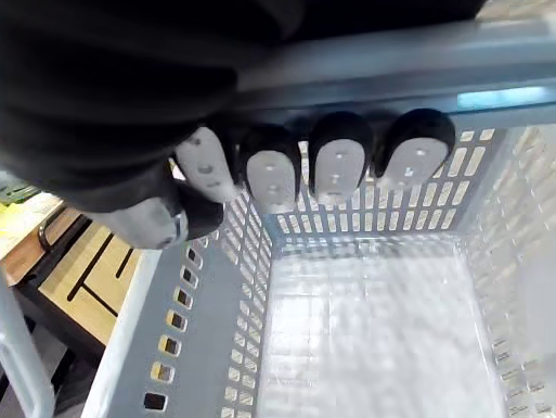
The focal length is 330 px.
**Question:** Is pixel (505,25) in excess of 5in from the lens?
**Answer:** No

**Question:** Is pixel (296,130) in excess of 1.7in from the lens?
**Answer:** Yes

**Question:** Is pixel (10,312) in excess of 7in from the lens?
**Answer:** No

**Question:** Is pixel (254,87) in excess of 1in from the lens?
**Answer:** Yes

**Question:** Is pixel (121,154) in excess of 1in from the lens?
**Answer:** Yes

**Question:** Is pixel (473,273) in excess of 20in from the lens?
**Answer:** No

